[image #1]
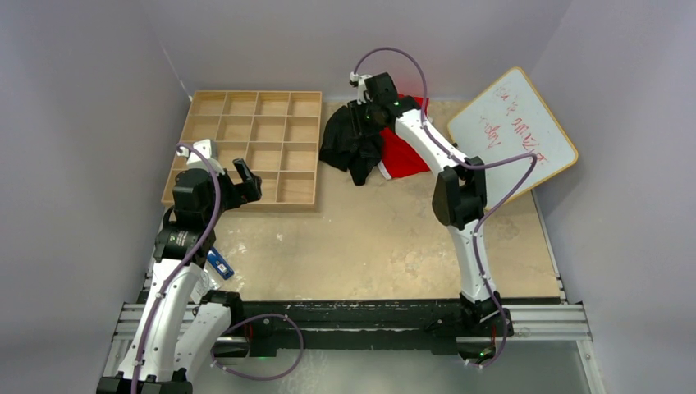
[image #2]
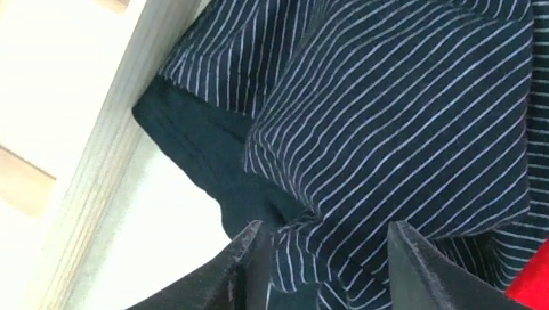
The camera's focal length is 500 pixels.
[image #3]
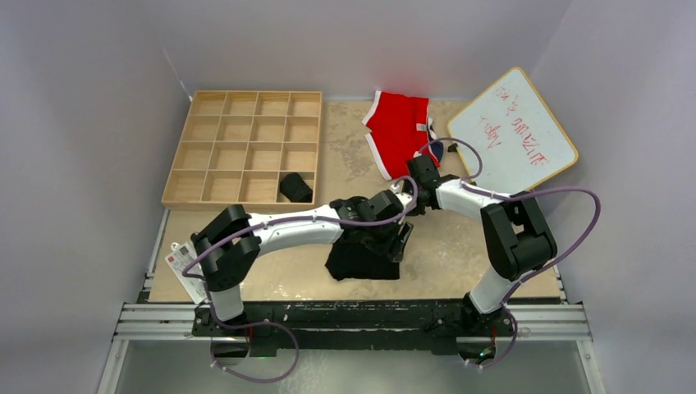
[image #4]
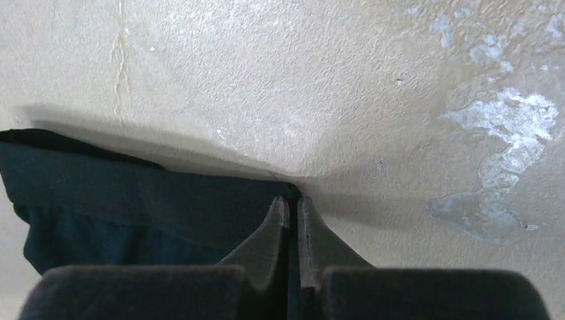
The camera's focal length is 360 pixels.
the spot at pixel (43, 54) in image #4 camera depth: 16.4 cm.
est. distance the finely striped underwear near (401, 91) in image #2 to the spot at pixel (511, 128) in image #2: 4.2 cm.
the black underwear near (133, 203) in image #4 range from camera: 17.7 cm.
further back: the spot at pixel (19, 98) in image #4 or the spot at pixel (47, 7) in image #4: The spot at pixel (19, 98) in image #4.
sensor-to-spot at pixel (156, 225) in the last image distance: 17.8 cm.
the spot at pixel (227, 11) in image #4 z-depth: 12.4 cm.
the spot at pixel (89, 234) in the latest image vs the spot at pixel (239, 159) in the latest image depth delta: 4.5 cm.
